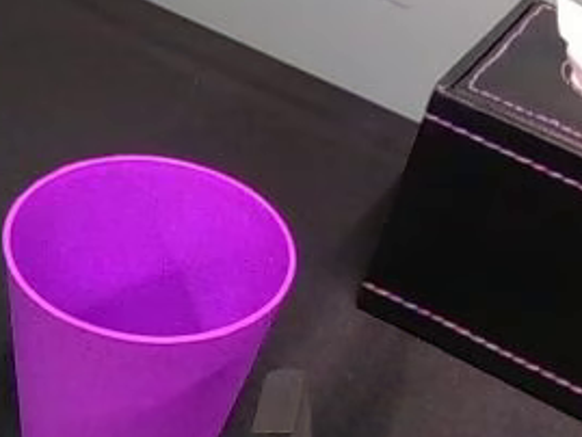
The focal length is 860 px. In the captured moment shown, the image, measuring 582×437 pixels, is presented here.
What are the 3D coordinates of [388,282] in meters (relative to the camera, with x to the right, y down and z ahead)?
(0.035, 0.022, 0.306)

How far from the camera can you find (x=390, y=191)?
0.38 meters

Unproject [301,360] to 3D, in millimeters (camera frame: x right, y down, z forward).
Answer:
(5, 47, 293)

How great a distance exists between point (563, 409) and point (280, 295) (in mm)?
150

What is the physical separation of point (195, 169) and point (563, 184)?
0.367 ft

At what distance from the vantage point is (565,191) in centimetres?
25.6

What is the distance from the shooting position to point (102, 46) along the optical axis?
42.8cm

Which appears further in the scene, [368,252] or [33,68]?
[33,68]

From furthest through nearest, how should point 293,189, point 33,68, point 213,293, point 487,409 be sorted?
1. point 33,68
2. point 293,189
3. point 487,409
4. point 213,293

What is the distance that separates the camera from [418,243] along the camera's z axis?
29.2 centimetres

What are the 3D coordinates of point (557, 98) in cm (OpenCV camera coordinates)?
(8.9, -4.0, 27.6)

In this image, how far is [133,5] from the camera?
468 mm

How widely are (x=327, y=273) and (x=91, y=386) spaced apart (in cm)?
15.4

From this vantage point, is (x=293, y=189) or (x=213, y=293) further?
(x=293, y=189)

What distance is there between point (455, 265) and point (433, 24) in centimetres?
42.7

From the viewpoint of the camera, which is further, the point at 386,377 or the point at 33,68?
the point at 33,68

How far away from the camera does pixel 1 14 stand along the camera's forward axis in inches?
16.96

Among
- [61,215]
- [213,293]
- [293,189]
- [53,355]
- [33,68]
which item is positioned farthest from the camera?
[33,68]

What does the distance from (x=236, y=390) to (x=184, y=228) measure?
4.7cm

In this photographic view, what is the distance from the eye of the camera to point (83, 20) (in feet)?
1.45

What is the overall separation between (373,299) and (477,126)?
83mm

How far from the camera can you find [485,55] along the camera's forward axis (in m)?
0.29

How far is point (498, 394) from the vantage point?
297 millimetres
